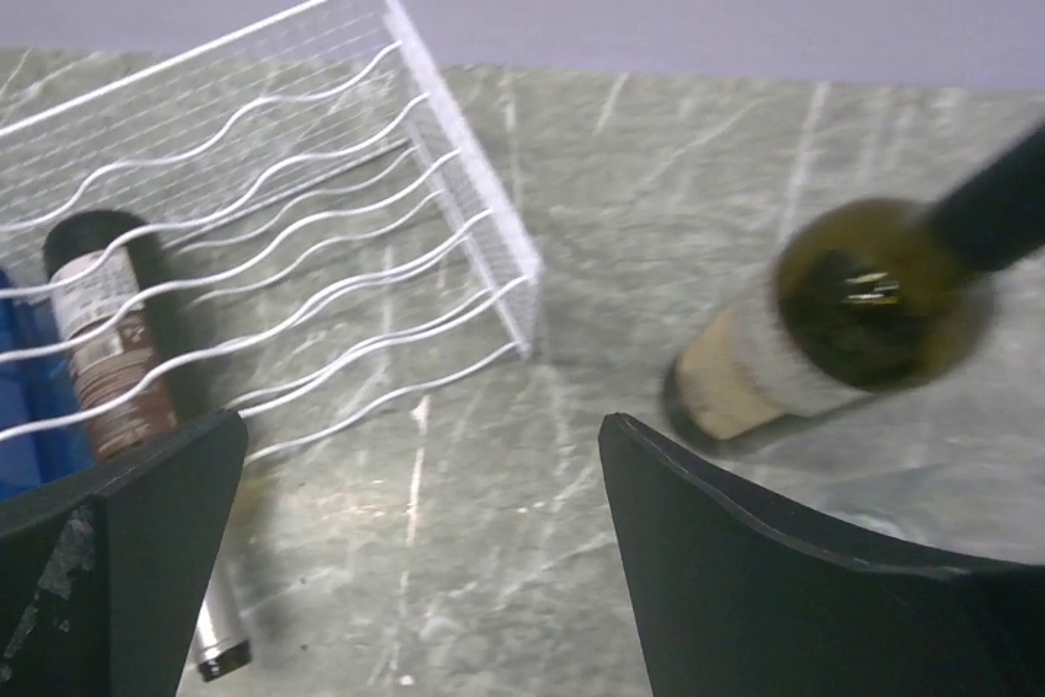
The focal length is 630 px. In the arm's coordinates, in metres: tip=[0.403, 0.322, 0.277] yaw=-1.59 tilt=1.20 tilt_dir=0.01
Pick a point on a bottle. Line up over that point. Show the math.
Bottle: pixel (858, 318)
Spot straight below the gripper: (466, 508)
Gap right in the picture ≈ 0.147 m
Gap up in the picture ≈ 0.048 m
Picture right, in the arm's axes = (cos(yaw), sin(yaw)) = (cos(-1.59), sin(-1.59)) = (-0.019, -1.000)
Picture up, in the arm's axes = (-sin(yaw), cos(yaw)) = (1.000, -0.019)
Move = gap right · picture right + gap up · picture up = 0.147 · (-0.019, -1.000) + 0.048 · (1.000, -0.019) = (0.045, -0.148) m
Goal = tip + move = (0.403, 0.322) + (0.045, -0.148) = (0.448, 0.174) m
Length of the move = √(0.045² + (-0.148)²) = 0.155 m
Lined up before the move (within 0.02 m)? 0.155 ≥ 0.02, so no
